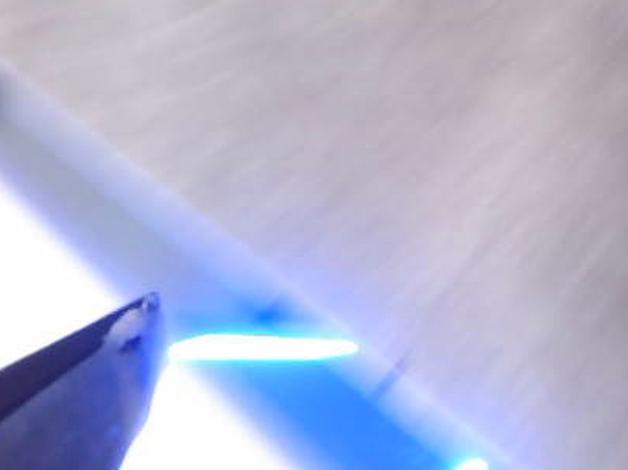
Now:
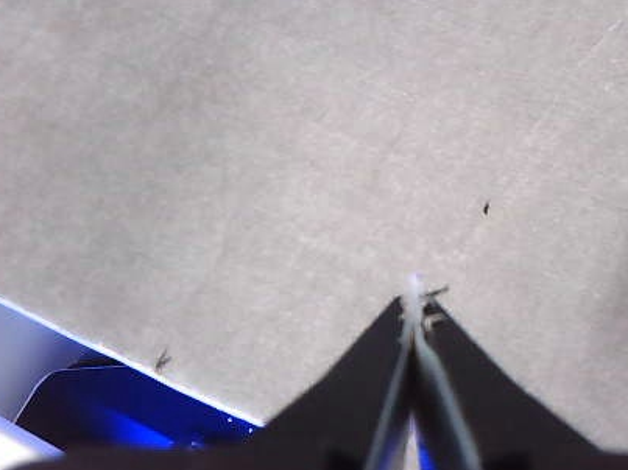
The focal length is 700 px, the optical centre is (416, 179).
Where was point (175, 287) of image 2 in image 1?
[417, 273]
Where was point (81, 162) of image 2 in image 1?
[321, 92]
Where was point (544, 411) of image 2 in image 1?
on the gripper
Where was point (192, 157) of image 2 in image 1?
[453, 100]
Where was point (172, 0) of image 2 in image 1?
out of view
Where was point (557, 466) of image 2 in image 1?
on the gripper
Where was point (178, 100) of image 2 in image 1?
[442, 17]
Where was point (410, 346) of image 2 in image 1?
on the gripper
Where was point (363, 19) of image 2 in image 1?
out of view
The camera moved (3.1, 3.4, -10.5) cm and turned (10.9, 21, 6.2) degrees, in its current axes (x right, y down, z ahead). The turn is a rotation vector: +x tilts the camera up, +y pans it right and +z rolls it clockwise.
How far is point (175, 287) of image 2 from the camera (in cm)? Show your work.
In image 1: (417, 273)
Lens distortion: small
Corrected for the turn = (417, 273) rotated by (-10.9, -21, -6.2) degrees = (161, 441)
Shift in y = 441 - 287 = 154 px
Pixels from centre = 441 - 179 = 262 px
Depth = (focal length * move down - pixels from centre * move ahead) / shift = (700 * 3.4 - 262 * (-10.5)) / 154 = (2380 - (-2751)) / 154 = 5131 / 154 = 33.3 cm
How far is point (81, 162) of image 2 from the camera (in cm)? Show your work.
In image 1: (321, 92)
Lens distortion: small
Corrected for the turn = (321, 92) rotated by (-10.9, -21, -6.2) degrees = (30, 252)
Shift in y = 252 - 162 = 90 px
Pixels from centre = 252 - 179 = 73 px
Depth = (focal length * move down - pixels from centre * move ahead) / shift = (700 * 3.4 - 73 * (-10.5)) / 90 = (2380 - (-766.5)) / 90 = 3146.5 / 90 = 35.0 cm
